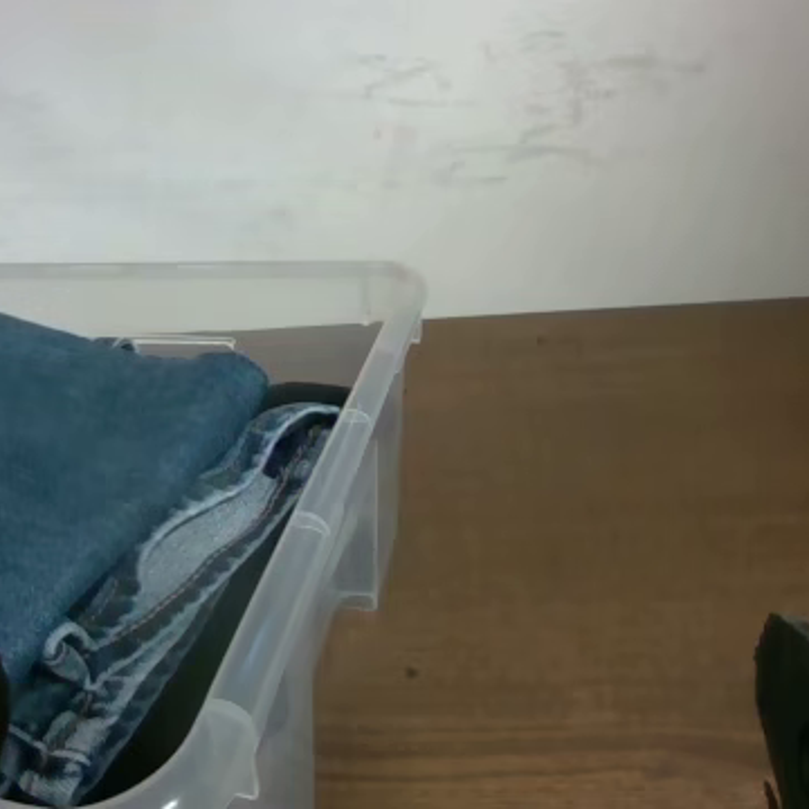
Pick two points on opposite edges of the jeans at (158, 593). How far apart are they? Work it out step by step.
Actual size ≈ 2.9 cm
Edge pixels: (119, 565), (200, 622)
Size in pixels = √((200 − 119)² + (622 − 565)²) = 99 px
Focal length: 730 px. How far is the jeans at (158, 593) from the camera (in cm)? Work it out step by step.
Depth = focal length × actual size / size in pixels = 730 × 2.9 / 99 = 21.4 cm
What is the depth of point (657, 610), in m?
0.327
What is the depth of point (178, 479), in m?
0.229
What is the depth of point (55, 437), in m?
0.248
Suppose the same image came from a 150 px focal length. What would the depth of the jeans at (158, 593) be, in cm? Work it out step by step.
Depth = focal length × actual size / size in pixels = 150 × 2.9 / 99 = 4.4 cm
